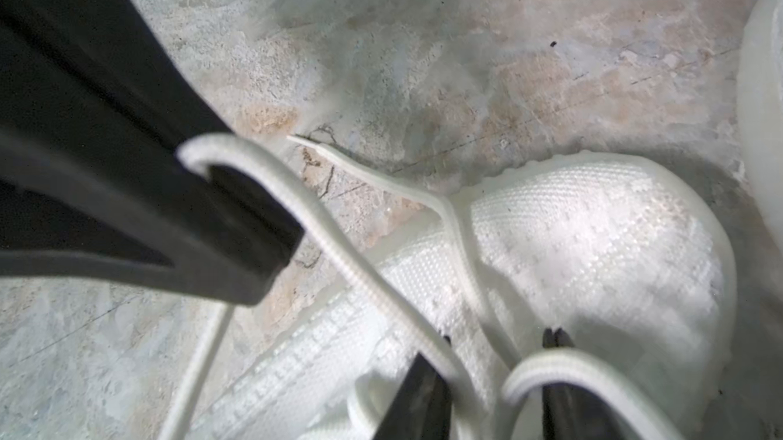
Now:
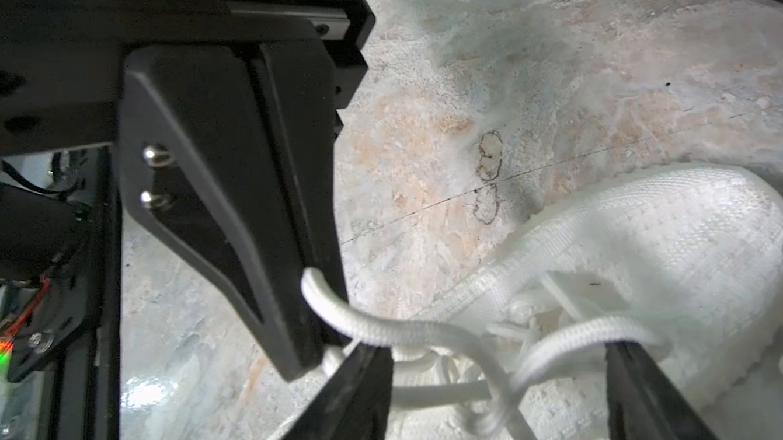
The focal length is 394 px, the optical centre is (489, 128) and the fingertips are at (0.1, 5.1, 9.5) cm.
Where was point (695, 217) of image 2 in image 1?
[586, 247]
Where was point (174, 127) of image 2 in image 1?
out of view
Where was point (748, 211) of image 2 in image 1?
[657, 235]
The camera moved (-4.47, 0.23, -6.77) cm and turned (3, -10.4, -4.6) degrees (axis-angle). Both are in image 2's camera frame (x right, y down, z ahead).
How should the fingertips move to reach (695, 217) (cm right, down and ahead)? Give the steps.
Same point in image 1: (586, 247)
Lens distortion: small
Without the rotation = (586, 247) rotated by (-3, 10.4, 4.6) degrees = (657, 289)
Parallax in y = 289 - 217 = 72 px
Pixels from centre = 289 - 128 = 161 px
Depth = (focal length · move down - pixels from centre · move ahead) / parallax = (394 · 0.23 - 161 · (-6.77)) / 72 = (90.62 - (-1089.97)) / 72 = 1180.59 / 72 = 16.4 cm
Right of the camera ≈ 8.6 cm
Down from the camera ≈ 3.5 cm
Offset = (right, down, depth) - fingertips = (8.6, 3.5, 16.4) - (0.1, 5.1, 9.5) = (8.5, -1.6, 6.9) cm
Would the fingertips close on that exact spot? no
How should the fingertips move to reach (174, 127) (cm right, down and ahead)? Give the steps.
Same point in image 1: out of view, so can't triangulate
Depth by eye ≈ 9.2 cm
Right of the camera = (x - centre x) · depth / focal length = (174 - 489) · 9.2 / 394 = -7.4 cm
Down from the camera = (y - centre y) · depth / focal length = (127 - 128) · 9.2 / 394 = 0.0 cm
Offset = (right, down, depth) - fingertips = (-7.4, 0.0, 9.2) - (0.1, 5.1, 9.5) = (-7.5, -5.1, -0.3) cm
Would the fingertips close on that exact spot? no
